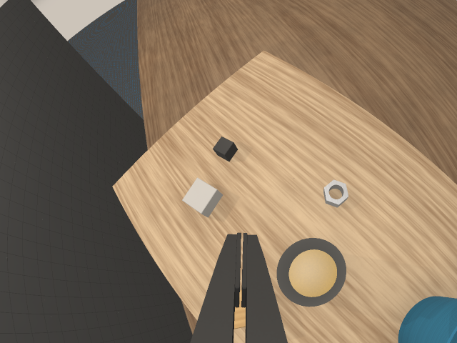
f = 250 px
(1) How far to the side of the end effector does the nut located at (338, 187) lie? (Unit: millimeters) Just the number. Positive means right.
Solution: +108
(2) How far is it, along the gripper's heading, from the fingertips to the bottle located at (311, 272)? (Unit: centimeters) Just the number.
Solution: 1.0
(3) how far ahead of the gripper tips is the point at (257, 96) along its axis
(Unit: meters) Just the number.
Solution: 0.282
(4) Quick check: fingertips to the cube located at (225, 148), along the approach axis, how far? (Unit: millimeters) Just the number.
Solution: 199
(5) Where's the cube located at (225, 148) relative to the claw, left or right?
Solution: left
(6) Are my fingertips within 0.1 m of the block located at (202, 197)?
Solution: No
